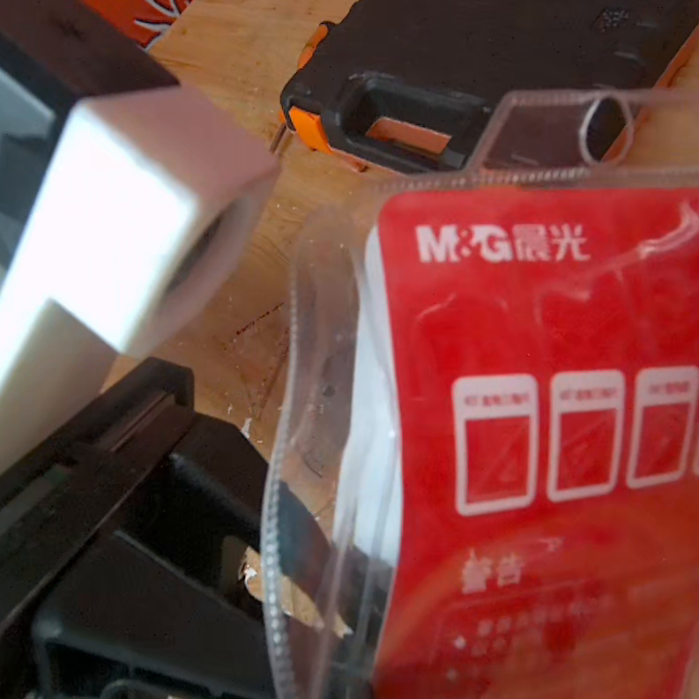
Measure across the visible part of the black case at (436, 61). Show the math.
True size ≈ 27.0 cm
Edge pixels: (314, 52), (663, 78)
Apparent size = sqrt((663 - 314)^2 + (78 - 52)^2) = 350 px
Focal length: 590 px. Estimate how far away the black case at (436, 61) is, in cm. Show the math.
Distance = focal length * true size / apparent size = 590 * 27.0 / 350 = 45.5 cm
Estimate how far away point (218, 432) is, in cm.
15.4
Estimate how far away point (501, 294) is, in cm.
8.7
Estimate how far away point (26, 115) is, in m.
0.091
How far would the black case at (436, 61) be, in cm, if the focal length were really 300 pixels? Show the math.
Distance = focal length * true size / apparent size = 300 * 27.0 / 350 = 23.1 cm
